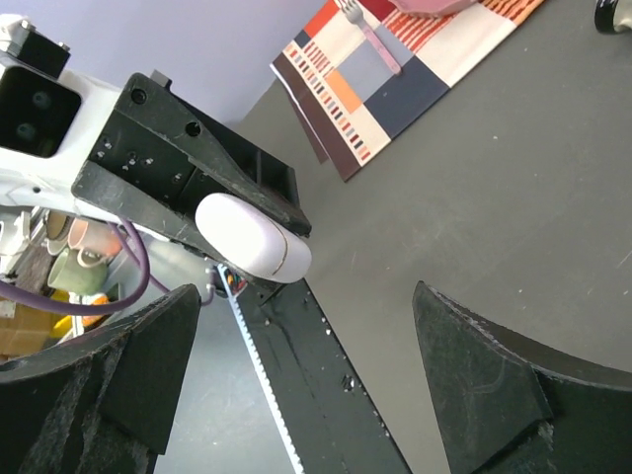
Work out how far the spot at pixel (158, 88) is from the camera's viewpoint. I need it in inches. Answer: I'd estimate 7.7 inches.
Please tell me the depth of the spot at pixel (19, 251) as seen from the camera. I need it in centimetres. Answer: Its depth is about 120.7 centimetres.
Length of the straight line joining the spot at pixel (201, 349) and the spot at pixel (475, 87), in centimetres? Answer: It comes to 53.1 centimetres.
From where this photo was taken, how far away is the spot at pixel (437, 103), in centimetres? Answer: Estimated at 47.4 centimetres.
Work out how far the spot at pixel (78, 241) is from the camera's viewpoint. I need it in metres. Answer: Maybe 0.807 metres.
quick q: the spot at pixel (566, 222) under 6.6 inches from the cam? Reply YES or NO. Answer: NO.
